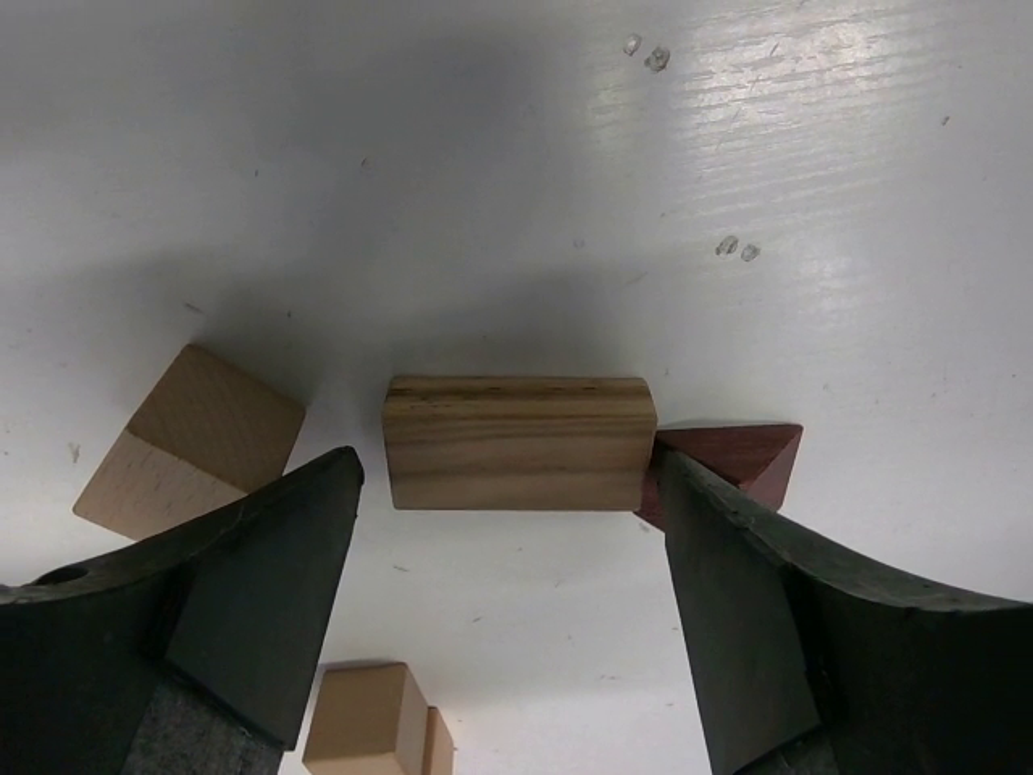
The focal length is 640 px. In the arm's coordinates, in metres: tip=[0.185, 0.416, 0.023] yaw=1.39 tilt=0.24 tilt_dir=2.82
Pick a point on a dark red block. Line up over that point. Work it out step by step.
Dark red block: at (735, 457)
Spot straight below the gripper: (507, 462)
Error right in the image ~ 0.054 m
Error up in the image ~ 0.000 m
Image right, in the arm's axes = (cos(yaw), sin(yaw)) = (cos(1.39), sin(1.39)) = (0.180, 0.984)
Image up, in the arm's axes = (-sin(yaw), cos(yaw)) = (-0.984, 0.180)
Move = error right * image right + error up * image up = 0.054 * (0.180, 0.984) + 0.000 * (-0.984, 0.180) = (0.010, 0.053) m
Goal = tip + move = (0.185, 0.416) + (0.010, 0.053) = (0.195, 0.469) m
Length of the move = sqrt(0.010**2 + 0.053**2) = 0.054 m
Lined up before moving (within 0.02 m)? 0.054 >= 0.02, so no
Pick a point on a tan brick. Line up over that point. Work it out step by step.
Tan brick: at (518, 441)
Spot straight below the gripper: (507, 462)
Error right in the image ~ 0.003 m
Error up in the image ~ 0.010 m
Image right, in the arm's axes = (cos(yaw), sin(yaw)) = (cos(1.39), sin(1.39)) = (0.180, 0.984)
Image up, in the arm's axes = (-sin(yaw), cos(yaw)) = (-0.984, 0.180)
Move = error right * image right + error up * image up = 0.003 * (0.180, 0.984) + 0.010 * (-0.984, 0.180) = (-0.009, 0.005) m
Goal = tip + move = (0.185, 0.416) + (-0.009, 0.005) = (0.176, 0.421) m
Length of the move = sqrt((-0.009)**2 + 0.005**2) = 0.010 m
Lined up before moving (within 0.02 m)? 0.010 < 0.02, so yes
